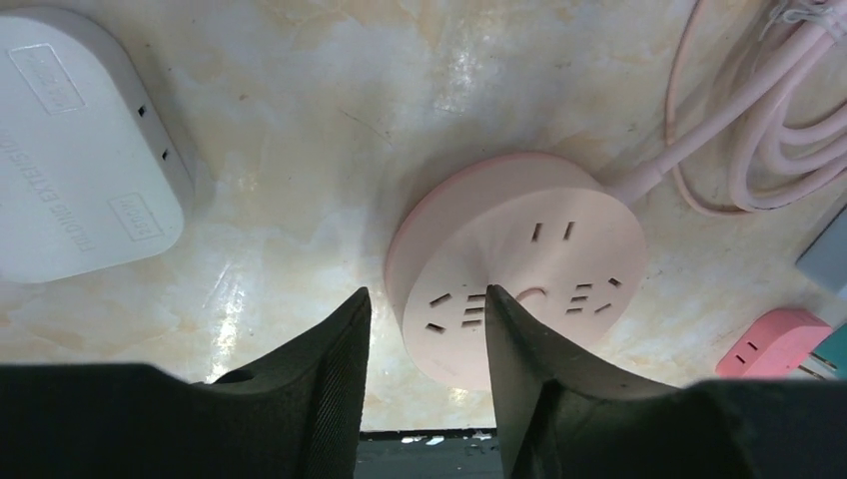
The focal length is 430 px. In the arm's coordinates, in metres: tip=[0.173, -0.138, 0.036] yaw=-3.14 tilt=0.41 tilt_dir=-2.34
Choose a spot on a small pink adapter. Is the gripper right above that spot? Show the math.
Small pink adapter: pixel (786, 333)
Where the gripper would land: (430, 295)
Gap right in the picture ≈ 0.241 m
Gap up in the picture ≈ -0.100 m
Picture right, in the arm's axes = (cos(yaw), sin(yaw)) = (cos(-3.14), sin(-3.14)) = (-1.000, -0.002)
Picture up, in the arm's axes = (-sin(yaw), cos(yaw)) = (0.002, -1.000)
Move = gap right * picture right + gap up * picture up = 0.241 * (-1.000, -0.002) + (-0.100) * (0.002, -1.000) = (-0.241, 0.100) m
New position = tip + move = (0.173, -0.138) + (-0.241, 0.100) = (-0.068, -0.038) m
Length of the move = sqrt((-0.241)^2 + 0.100^2) = 0.261 m
Lined up (within 0.02 m)? 0.261 >= 0.02, so no
